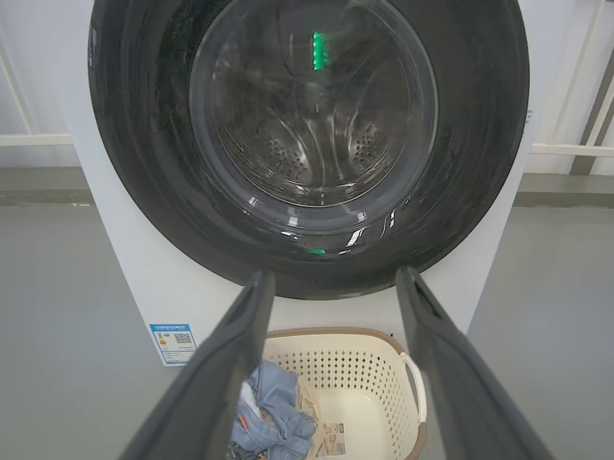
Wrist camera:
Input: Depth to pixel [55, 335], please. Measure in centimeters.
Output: 70.0cm
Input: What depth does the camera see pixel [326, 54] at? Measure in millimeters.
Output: 361mm
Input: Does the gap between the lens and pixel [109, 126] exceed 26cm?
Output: Yes
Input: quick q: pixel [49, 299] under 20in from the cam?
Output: No
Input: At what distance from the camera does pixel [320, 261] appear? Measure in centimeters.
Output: 43.9cm
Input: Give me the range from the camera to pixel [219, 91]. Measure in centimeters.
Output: 38.0cm
